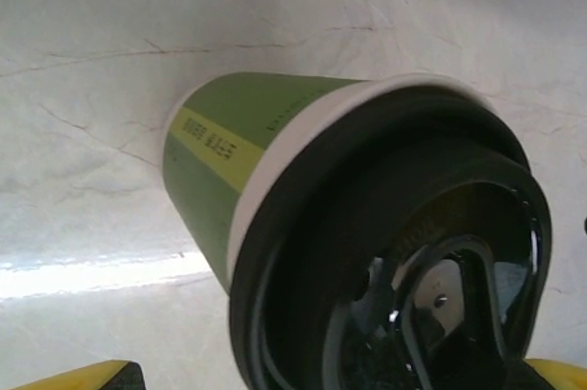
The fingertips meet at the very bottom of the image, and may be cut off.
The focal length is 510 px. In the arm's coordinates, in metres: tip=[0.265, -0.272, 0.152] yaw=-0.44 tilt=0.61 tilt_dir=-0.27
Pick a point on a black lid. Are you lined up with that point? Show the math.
Black lid: pixel (387, 288)
Spot straight below the gripper: (290, 351)
Offset right in the image ≈ 0.019 m
Offset up in the image ≈ 0.011 m
Image right, in the arm's axes = (cos(yaw), sin(yaw)) = (cos(-0.44), sin(-0.44)) = (0.905, -0.426)
Image up, in the arm's axes = (-sin(yaw), cos(yaw)) = (0.426, 0.905)
Move = offset right × image right + offset up × image up = 0.019 × (0.905, -0.426) + 0.011 × (0.426, 0.905) = (0.022, 0.002) m
New position = tip + move = (0.265, -0.272) + (0.022, 0.002) = (0.287, -0.270) m
Distance to move = √(0.022² + 0.002²) = 0.022 m
Lined up (within 0.02 m)? 0.022 ≥ 0.02, so no
